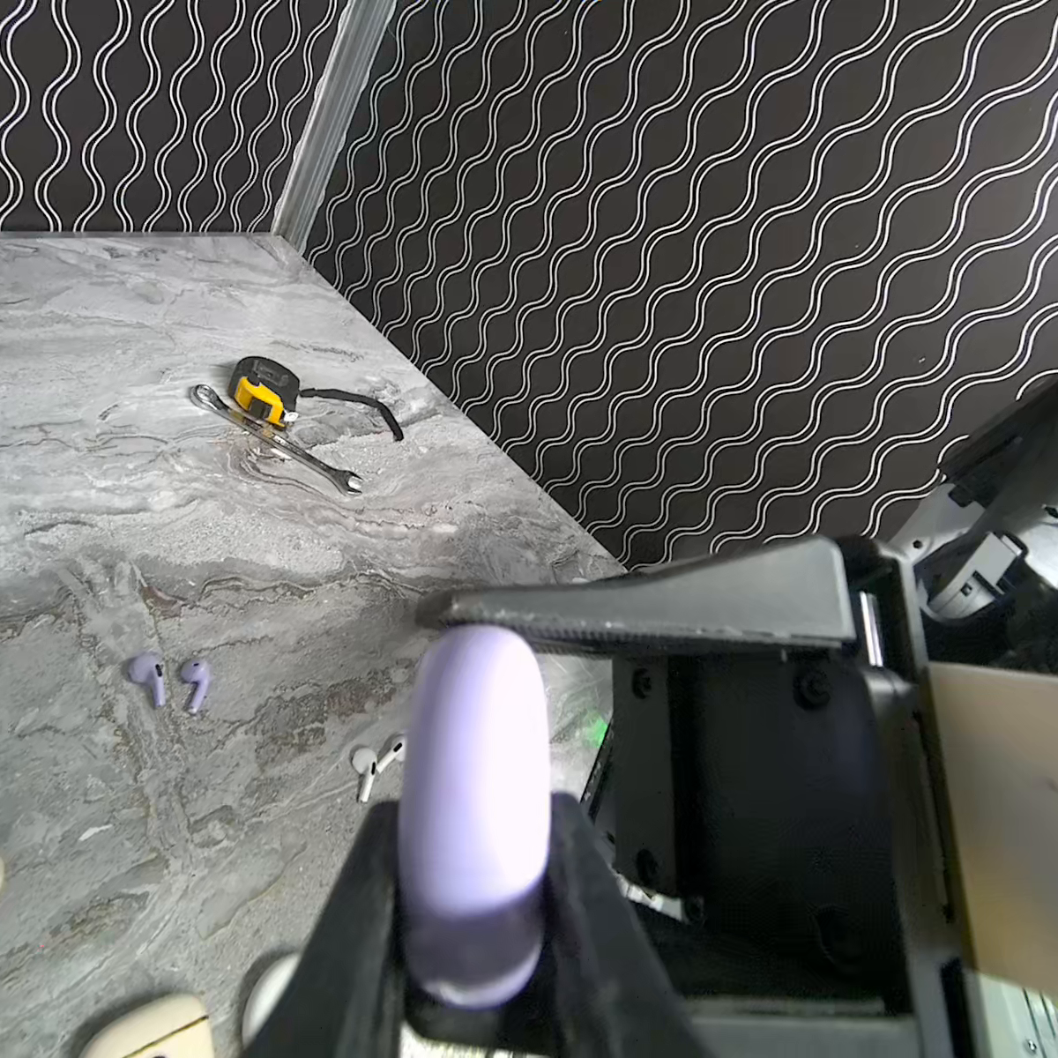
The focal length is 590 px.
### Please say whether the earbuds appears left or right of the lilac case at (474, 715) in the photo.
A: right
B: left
B

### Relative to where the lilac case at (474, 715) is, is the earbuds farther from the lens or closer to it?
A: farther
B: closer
A

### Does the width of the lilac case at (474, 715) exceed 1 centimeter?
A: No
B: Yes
B

